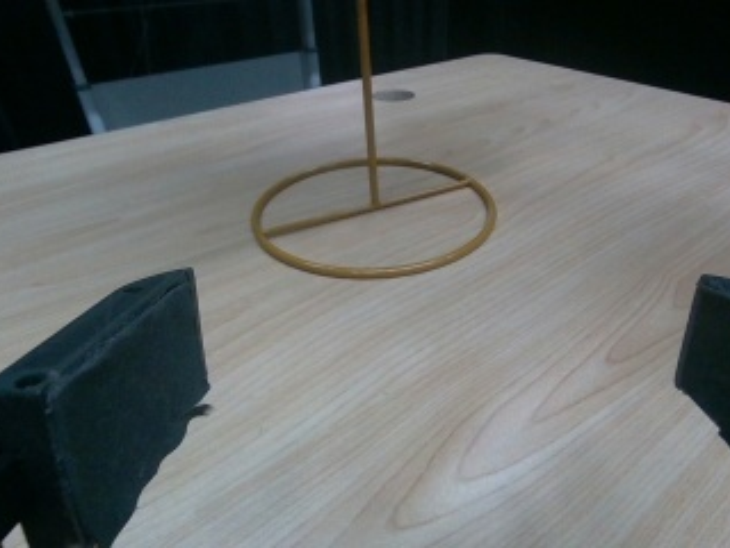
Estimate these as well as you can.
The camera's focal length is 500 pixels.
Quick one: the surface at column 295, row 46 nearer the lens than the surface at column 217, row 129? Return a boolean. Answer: False
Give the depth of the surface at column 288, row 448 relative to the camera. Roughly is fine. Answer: 182mm
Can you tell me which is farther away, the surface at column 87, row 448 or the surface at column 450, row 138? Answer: The surface at column 450, row 138
